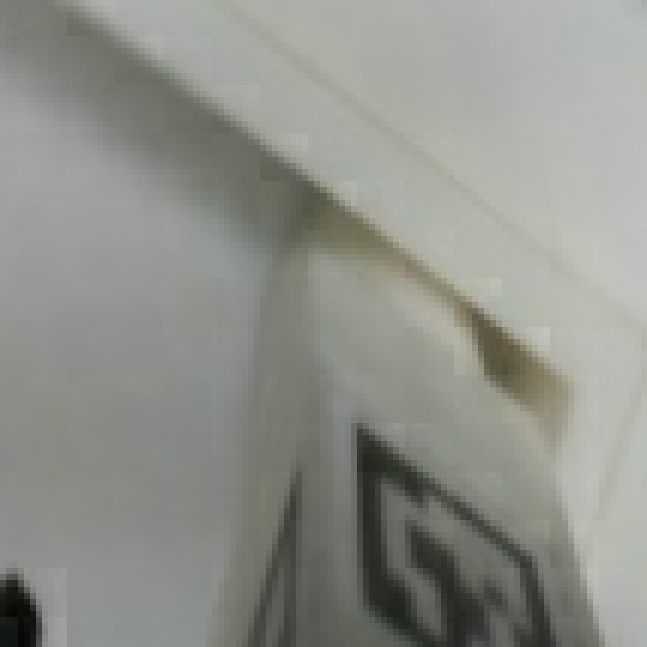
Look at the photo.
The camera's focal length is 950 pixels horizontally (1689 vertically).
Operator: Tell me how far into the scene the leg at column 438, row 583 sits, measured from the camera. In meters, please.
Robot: The depth is 0.085 m.
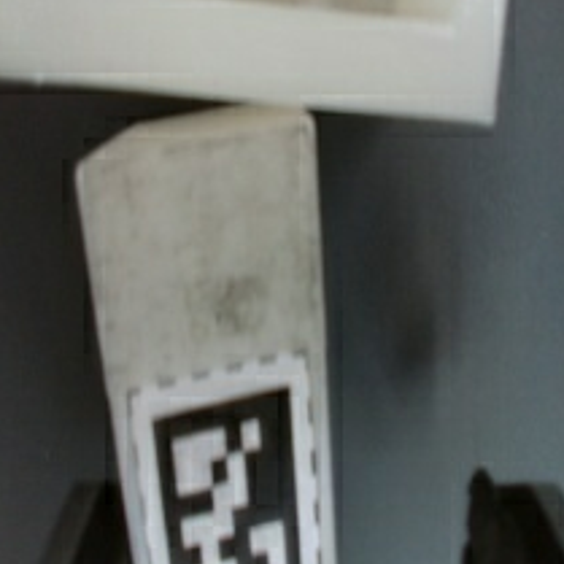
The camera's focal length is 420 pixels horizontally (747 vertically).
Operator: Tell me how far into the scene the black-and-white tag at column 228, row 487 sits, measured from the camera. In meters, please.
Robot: The depth is 0.064 m.
